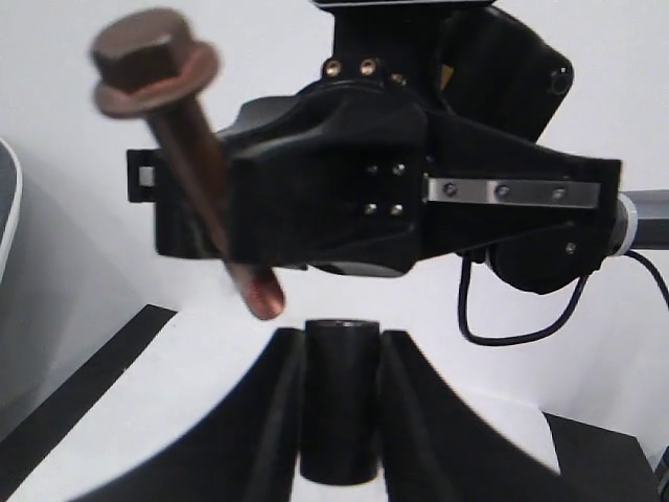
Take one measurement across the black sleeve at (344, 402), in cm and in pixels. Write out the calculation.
Real size: about 1.5 cm
Edge pixels: (303, 401), (376, 404)
Size in the image = sqrt((376 - 303)^2 + (404 - 401)^2) = 73 px
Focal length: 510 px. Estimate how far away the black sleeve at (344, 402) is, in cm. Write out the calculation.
Depth = focal length * real size / size in the image = 510 * 1.5 / 73 = 10.5 cm
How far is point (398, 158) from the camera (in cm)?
13.6
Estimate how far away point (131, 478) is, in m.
0.062
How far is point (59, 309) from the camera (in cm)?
84.0
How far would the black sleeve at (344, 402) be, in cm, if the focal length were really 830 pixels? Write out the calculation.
Depth = focal length * real size / size in the image = 830 * 1.5 / 73 = 17.1 cm
